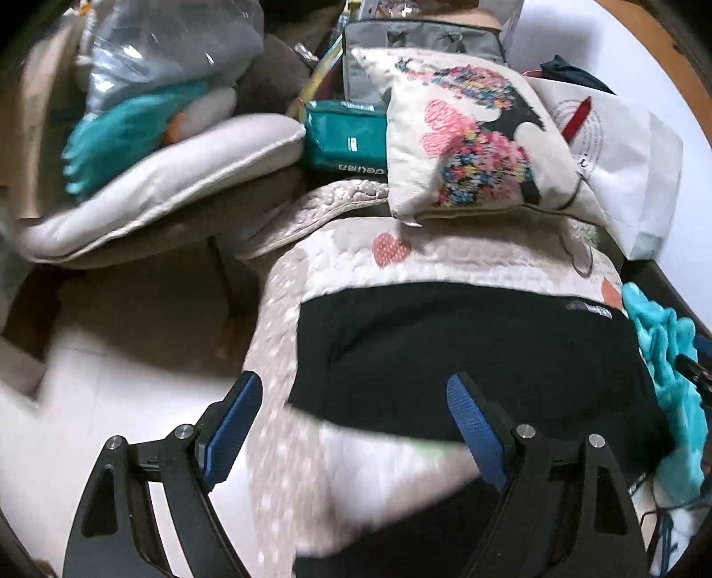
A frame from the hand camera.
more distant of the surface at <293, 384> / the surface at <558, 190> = surface at <558, 190>
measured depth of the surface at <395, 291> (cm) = 26.2
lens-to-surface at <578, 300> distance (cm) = 30.8
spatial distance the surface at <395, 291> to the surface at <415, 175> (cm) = 12.5
